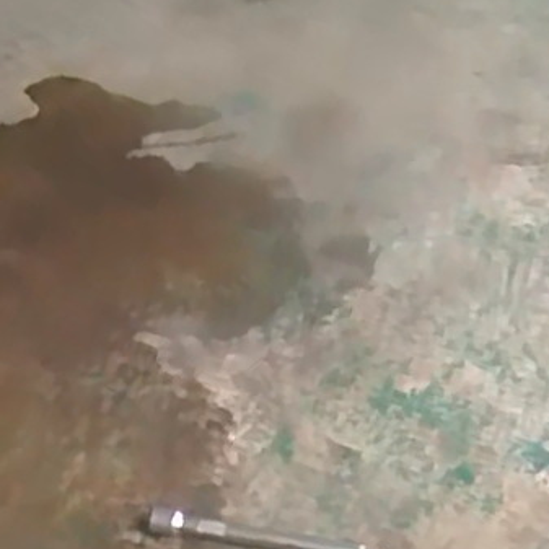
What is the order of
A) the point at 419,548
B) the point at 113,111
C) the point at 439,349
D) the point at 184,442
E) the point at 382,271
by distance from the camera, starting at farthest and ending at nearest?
the point at 113,111 → the point at 382,271 → the point at 439,349 → the point at 184,442 → the point at 419,548

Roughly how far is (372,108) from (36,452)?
751mm

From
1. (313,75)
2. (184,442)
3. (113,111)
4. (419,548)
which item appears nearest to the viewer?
(419,548)

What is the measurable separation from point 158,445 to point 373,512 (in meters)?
0.168

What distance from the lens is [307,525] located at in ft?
2.192

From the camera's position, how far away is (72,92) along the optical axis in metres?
1.445

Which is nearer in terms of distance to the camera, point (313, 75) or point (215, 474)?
point (215, 474)

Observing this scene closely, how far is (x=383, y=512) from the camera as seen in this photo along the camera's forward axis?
0.683m

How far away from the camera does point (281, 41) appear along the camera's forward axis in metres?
1.599

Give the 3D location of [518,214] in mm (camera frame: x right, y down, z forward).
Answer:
(251, -61, 1076)

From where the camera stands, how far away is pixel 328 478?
717 millimetres

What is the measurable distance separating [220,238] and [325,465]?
1.335 ft

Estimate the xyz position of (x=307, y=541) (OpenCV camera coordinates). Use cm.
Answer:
(2.1, 17.3, 65.1)

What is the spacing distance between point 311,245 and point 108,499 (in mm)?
408

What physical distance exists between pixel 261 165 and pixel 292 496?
57.7cm

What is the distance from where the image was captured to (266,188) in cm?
111.7

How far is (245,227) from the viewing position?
107.6cm

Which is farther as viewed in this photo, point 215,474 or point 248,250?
point 248,250

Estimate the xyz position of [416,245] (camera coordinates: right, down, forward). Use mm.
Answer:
(141, -29, 1033)

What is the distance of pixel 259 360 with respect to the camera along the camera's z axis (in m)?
0.848

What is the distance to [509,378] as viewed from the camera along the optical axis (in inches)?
32.62

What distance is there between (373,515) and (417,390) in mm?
157

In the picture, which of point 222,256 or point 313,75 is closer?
point 222,256
